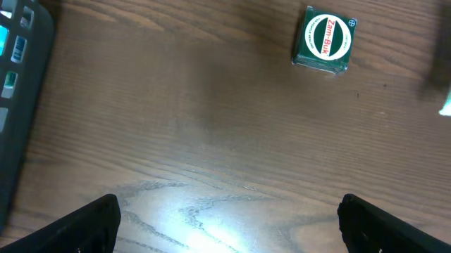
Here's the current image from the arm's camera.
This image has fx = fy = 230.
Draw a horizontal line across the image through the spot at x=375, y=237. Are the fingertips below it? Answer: No
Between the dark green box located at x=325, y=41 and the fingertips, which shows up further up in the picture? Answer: The dark green box located at x=325, y=41
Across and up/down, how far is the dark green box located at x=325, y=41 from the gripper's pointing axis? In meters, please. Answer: Right 0.115m, then up 0.046m
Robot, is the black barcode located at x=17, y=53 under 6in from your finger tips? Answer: No
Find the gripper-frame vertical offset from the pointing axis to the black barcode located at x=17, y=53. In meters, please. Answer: Up 0.039m
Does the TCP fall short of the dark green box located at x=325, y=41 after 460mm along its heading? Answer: No
